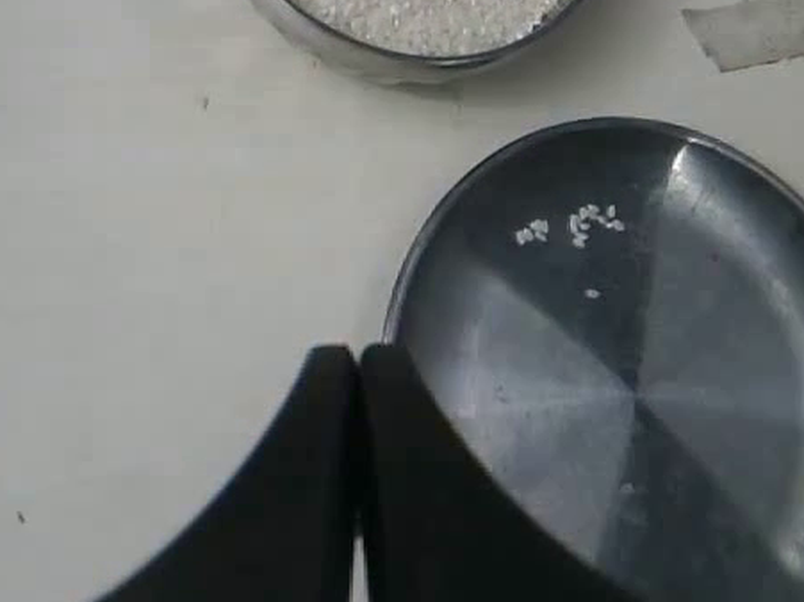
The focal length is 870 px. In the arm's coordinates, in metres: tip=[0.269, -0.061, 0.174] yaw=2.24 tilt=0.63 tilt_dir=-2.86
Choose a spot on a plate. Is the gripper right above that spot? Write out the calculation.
Plate: pixel (778, 325)
Spot straight below the gripper: (206, 387)
Gap right in the image ≈ 0.215 m
Gap up in the image ≈ 0.024 m
Image right, in the arm's axes = (cos(yaw), sin(yaw)) = (cos(2.24), sin(2.24)) = (-0.620, 0.784)
Image up, in the arm's axes = (-sin(yaw), cos(yaw)) = (-0.784, -0.620)
Move = gap right × image right + gap up × image up = 0.215 × (-0.620, 0.784) + 0.024 × (-0.784, -0.620) = (-0.152, 0.154) m
Goal = tip + move = (0.269, -0.061) + (-0.152, 0.154) = (0.117, 0.093) m
Length of the move = √((-0.152)² + 0.154²) = 0.216 m
Lined up (within 0.02 m)? 0.216 ≥ 0.02, so no
